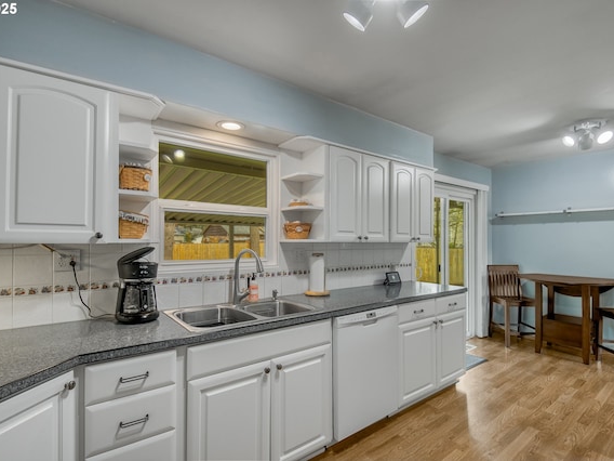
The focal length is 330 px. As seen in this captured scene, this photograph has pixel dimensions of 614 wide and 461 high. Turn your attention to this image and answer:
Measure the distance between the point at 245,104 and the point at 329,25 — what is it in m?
0.72

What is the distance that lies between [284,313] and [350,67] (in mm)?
1748

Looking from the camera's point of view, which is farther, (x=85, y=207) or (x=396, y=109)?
(x=396, y=109)

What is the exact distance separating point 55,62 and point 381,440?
2863 millimetres

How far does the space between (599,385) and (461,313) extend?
1489 mm

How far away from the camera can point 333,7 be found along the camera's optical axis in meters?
1.64

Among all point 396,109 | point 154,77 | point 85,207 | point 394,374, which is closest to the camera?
point 85,207

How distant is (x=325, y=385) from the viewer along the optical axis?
2.01 m

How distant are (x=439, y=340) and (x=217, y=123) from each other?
2.41 meters

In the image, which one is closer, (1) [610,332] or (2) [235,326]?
(2) [235,326]

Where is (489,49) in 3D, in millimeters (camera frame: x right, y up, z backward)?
(1094, 1086, -1953)

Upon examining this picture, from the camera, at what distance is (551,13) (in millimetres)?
1629

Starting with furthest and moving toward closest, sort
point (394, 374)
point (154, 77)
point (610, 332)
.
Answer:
point (610, 332), point (394, 374), point (154, 77)

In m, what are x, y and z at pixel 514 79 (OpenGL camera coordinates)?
(1.47, 1.07, -2.31)

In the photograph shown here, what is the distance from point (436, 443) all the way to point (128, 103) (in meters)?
2.76

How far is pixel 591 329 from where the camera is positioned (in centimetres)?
374

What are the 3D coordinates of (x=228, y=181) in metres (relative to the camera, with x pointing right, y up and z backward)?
(-0.58, 0.36, -2.44)

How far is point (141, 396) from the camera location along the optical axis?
55.4 inches

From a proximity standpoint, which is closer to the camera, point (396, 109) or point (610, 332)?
point (396, 109)

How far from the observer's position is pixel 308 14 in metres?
1.70

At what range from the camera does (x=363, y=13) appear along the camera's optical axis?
1.49m

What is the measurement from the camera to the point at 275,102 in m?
2.34

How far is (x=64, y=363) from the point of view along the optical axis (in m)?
1.22
